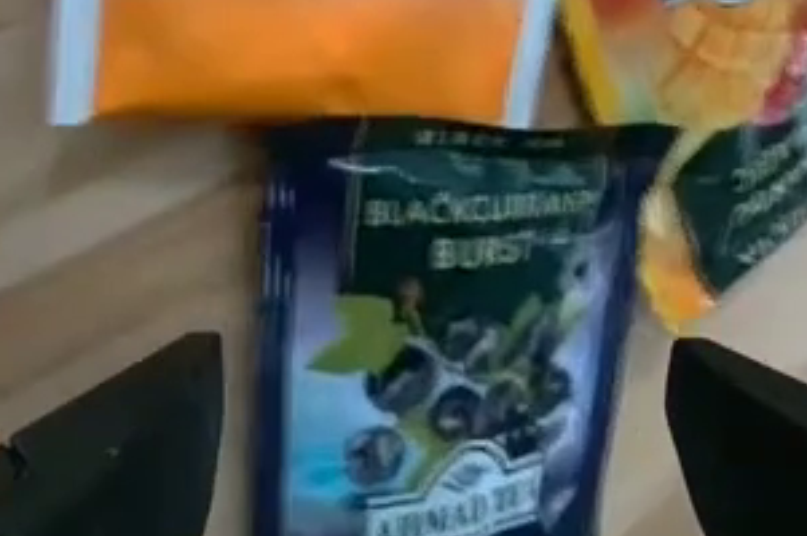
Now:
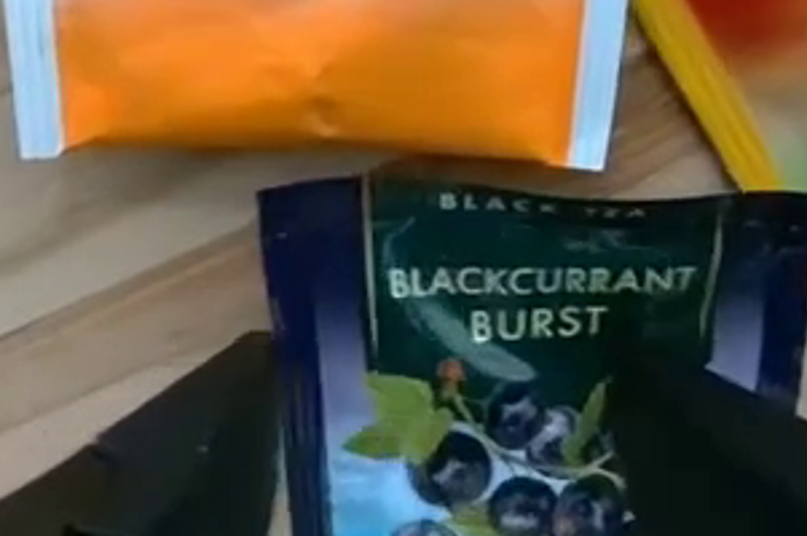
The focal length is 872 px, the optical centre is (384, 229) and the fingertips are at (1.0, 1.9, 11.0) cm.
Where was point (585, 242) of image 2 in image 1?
[523, 172]
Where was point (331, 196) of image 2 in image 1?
[330, 135]
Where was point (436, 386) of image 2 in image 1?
[398, 303]
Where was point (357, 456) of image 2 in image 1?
[321, 374]
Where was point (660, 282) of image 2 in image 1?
[573, 207]
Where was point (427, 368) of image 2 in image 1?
[392, 287]
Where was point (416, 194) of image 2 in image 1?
[402, 130]
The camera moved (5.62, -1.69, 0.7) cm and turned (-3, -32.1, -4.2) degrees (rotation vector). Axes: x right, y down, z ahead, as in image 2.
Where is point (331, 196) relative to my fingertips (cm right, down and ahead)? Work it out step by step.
Same point in image 1: (330, 135)
Lens distortion: small
Corrected for the turn = (330, 135) rotated by (3, 32.1, 4.2) degrees = (871, 87)
Shift in x = 871 - 331 = 540 px
Pixels from centre = 871 - 384 = 487 px
Depth = (focal length * move right - pixels from centre * move ahead) / shift = (872 * 5.62 - 487 * 0.7) / 540 = (4900.64 - 340.9) / 540 = 4559.74 / 540 = 8.4 cm
Right of the camera = (x - centre x) * depth / focal length = (331 - 384) * 8.4 / 872 = -0.5 cm
Down from the camera = (y - centre y) * depth / focal length = (196 - 229) * 8.4 / 872 = -0.3 cm
Offset = (right, down, depth) - fingertips = (-0.5, -0.3, 8.4) - (1.0, 1.9, 11.0) = (-1.5, -2.2, -2.6) cm
Is that point where the fingertips would close? no
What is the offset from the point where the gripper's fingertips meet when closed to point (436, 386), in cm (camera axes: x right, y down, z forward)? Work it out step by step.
Same point in image 1: (398, 303)
Lens distortion: small
Corrected for the turn = (398, 303) rotated by (3, 32.1, 4.2) degrees = (944, 287)
Shift in x = 944 - 436 = 508 px
Pixels from centre = 944 - 384 = 560 px
Depth = (focal length * move right - pixels from centre * move ahead) / shift = (872 * 5.62 - 560 * 0.7) / 508 = (4900.64 - 392) / 508 = 4508.64 / 508 = 8.9 cm
Right of the camera = (x - centre x) * depth / focal length = (436 - 384) * 8.9 / 872 = 0.5 cm
Down from the camera = (y - centre y) * depth / focal length = (386 - 229) * 8.9 / 872 = 1.6 cm
Offset = (right, down, depth) - fingertips = (0.5, 1.6, 8.9) - (1.0, 1.9, 11.0) = (-0.5, -0.3, -2.1) cm
Is that point where the fingertips would close? yes
